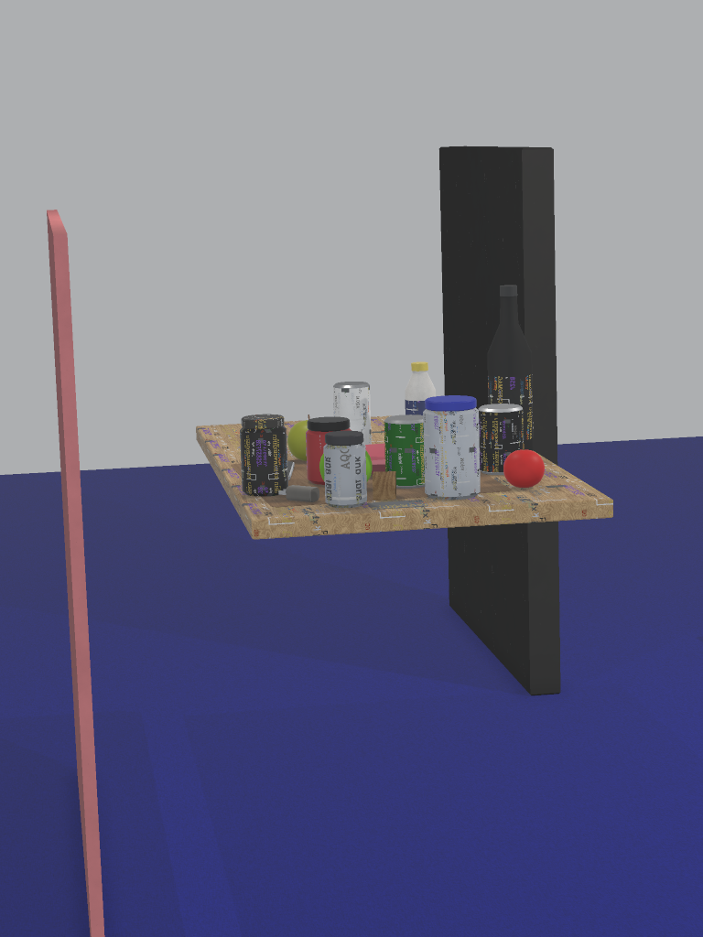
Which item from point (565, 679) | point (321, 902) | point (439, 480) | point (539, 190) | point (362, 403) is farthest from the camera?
point (565, 679)

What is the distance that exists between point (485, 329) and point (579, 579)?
45.35 inches

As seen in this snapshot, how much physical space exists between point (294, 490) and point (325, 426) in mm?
167

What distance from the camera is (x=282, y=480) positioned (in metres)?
3.192

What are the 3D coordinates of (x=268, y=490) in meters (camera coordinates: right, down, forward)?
(-0.131, 0.036, 3.181)

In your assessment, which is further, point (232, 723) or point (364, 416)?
point (232, 723)

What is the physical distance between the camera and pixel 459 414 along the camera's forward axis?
10.119ft

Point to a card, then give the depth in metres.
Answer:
(397, 504), 3.083 metres

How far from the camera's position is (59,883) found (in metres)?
3.477

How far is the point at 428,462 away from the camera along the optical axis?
3.116 m

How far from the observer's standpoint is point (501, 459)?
10.859 ft

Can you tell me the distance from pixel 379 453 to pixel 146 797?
904mm

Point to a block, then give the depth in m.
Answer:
(384,485), 3.125 m

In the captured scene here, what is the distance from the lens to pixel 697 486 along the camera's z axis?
7.057 metres

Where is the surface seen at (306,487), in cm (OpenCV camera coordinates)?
(-7.1, 2.9, 313.3)

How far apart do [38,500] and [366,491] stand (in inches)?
166.52

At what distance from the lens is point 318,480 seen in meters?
3.274

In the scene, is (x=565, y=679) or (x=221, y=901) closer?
(x=221, y=901)

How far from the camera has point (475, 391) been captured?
16.143ft
